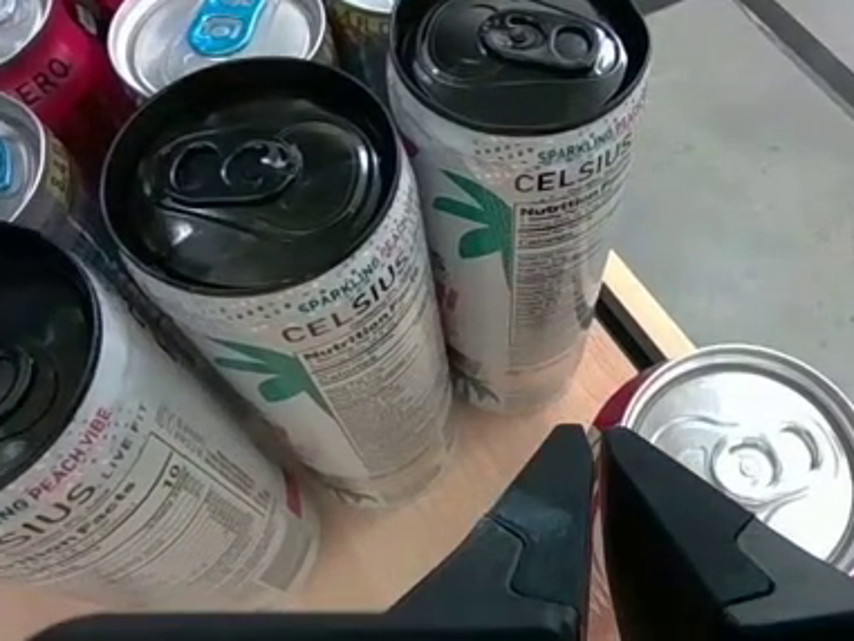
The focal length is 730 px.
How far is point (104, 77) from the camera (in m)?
0.207
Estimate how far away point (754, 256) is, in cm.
135.0
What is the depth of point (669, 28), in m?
1.602
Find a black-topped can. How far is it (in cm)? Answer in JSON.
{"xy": [261, 196], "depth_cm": 13.1}
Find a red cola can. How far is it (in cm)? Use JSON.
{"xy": [734, 404], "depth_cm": 15.2}
